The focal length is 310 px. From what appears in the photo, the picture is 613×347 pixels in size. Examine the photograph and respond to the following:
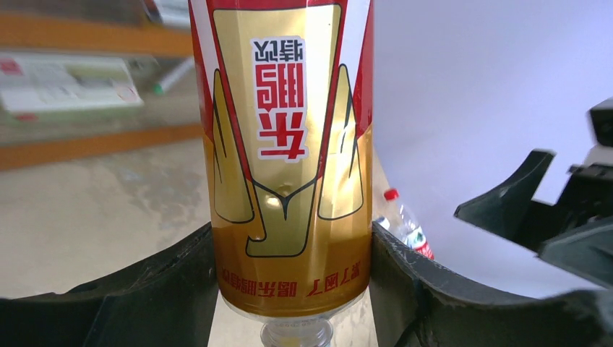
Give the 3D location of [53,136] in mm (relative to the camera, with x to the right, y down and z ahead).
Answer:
(-255, -39, 305)

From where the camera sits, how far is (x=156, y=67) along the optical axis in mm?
390

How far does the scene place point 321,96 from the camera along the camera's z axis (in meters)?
0.10

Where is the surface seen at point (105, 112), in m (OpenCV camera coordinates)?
(-0.213, -0.067, 0.320)

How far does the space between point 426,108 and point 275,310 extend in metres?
0.71

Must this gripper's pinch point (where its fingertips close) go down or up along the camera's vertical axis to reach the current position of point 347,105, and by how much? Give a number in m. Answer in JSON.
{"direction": "up", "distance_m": 0.047}

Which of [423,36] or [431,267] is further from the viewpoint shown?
[423,36]

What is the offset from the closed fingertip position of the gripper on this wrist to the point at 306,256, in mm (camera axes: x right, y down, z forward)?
(6, 3, -44)

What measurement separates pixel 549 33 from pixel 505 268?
0.51 m

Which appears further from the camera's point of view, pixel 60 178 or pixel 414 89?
pixel 414 89

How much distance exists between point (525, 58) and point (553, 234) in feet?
1.49

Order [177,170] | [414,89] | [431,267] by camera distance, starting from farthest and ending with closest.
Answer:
[414,89] > [177,170] > [431,267]

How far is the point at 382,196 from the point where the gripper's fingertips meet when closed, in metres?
0.64

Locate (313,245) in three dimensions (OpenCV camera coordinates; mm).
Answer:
(1, 23, 104)

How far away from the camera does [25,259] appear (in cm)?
28.1

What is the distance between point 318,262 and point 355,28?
0.07 m

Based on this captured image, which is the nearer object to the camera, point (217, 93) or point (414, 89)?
point (217, 93)

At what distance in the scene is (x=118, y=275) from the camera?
0.08 m

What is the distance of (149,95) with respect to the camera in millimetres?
396

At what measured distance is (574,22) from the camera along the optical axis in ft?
1.77

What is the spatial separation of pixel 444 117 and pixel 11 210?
73.5 cm

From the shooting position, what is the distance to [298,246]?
10.3cm

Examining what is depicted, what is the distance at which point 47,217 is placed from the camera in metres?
0.30

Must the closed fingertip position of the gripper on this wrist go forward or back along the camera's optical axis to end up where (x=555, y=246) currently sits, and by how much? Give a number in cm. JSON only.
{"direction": "forward", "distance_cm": 5.8}

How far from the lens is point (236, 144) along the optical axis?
0.315 ft

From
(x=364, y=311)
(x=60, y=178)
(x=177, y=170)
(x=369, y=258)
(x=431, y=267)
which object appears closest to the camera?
(x=431, y=267)

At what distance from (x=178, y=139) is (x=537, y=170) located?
40.6 cm
